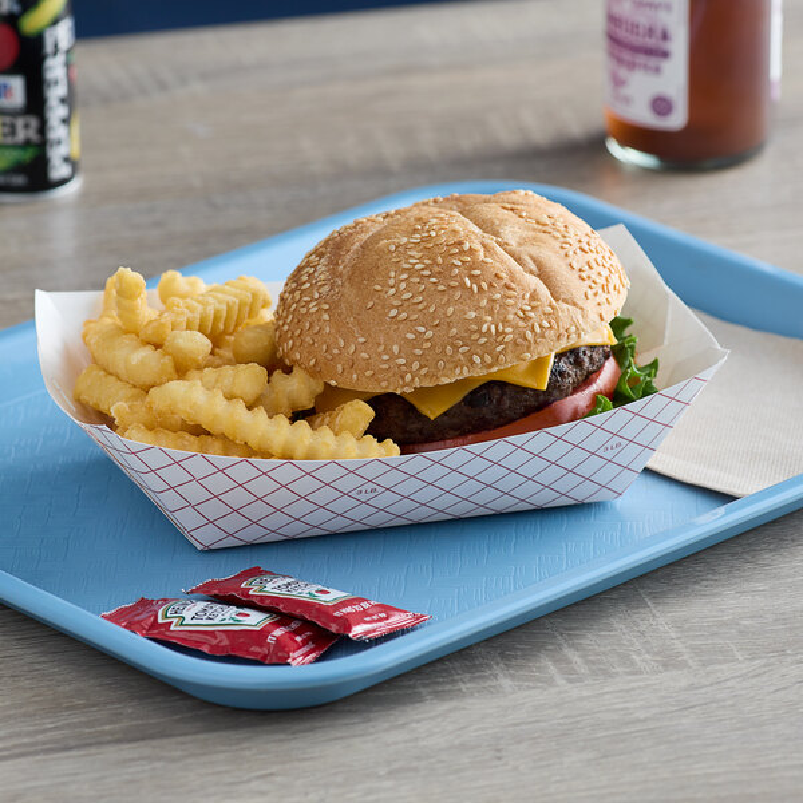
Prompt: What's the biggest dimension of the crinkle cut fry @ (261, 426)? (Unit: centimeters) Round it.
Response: Approximately 7 centimeters

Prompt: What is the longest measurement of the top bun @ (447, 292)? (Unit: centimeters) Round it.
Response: Approximately 10 centimeters

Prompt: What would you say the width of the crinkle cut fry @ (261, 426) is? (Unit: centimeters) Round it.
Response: Approximately 1 centimeter

